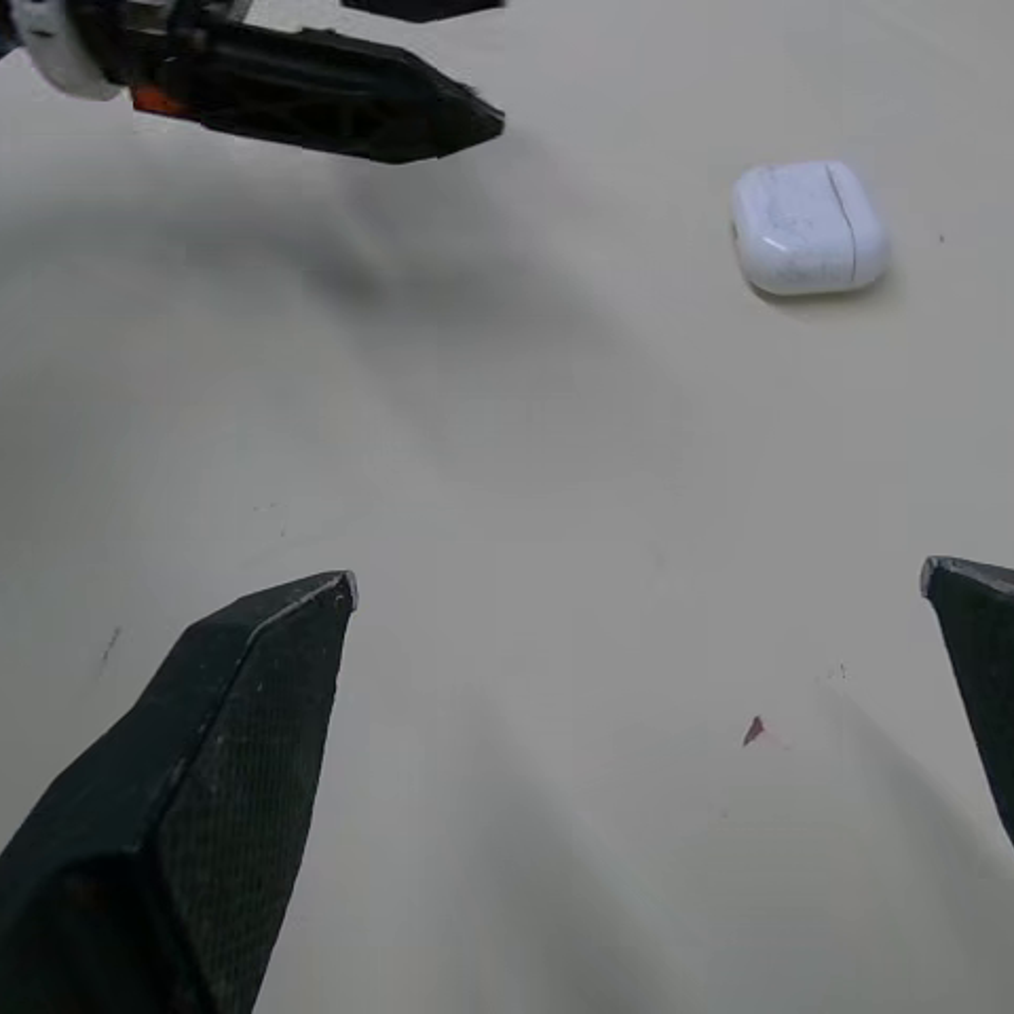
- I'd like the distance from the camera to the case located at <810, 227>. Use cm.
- About 25.9 cm from the camera.
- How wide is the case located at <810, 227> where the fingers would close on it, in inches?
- Looks like 1.8 in.
